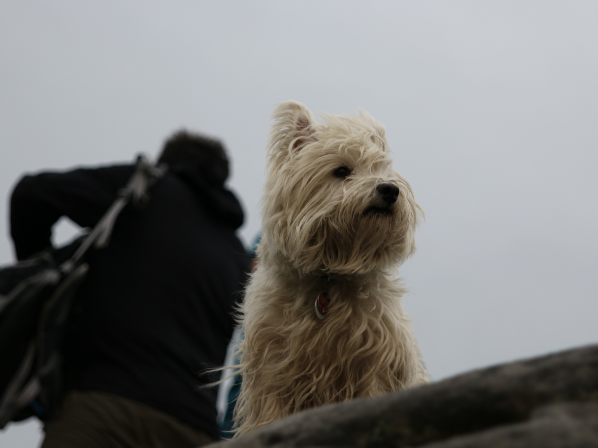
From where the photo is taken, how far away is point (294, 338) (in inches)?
90.3

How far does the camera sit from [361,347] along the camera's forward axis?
2289 mm

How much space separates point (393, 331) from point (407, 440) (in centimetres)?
116

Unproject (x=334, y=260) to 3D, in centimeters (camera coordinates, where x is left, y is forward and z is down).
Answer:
(-15, 239, 16)

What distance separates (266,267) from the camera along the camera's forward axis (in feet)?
8.46

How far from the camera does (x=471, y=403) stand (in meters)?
1.21

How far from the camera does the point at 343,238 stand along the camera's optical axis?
7.71 ft

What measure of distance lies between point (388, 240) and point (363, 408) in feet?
3.57

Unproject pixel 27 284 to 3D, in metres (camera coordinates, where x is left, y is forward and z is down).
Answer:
(1.09, 2.27, 0.25)

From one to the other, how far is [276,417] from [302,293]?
512 millimetres

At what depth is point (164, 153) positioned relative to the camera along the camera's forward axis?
351 centimetres

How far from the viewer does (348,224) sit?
2328mm

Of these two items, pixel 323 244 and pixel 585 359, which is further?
pixel 323 244

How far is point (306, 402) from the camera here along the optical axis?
7.43ft

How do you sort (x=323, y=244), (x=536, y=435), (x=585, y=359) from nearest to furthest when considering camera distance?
(x=536, y=435) < (x=585, y=359) < (x=323, y=244)

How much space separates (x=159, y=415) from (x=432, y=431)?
1.61m

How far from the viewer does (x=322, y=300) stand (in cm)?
236

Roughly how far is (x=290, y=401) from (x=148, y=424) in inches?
25.8

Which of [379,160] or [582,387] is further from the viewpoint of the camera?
[379,160]

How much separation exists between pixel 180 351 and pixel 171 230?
1.96 feet

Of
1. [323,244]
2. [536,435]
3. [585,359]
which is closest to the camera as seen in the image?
[536,435]

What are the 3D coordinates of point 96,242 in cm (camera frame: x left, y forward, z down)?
(90, 251, 8)

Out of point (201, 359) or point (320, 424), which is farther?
point (201, 359)
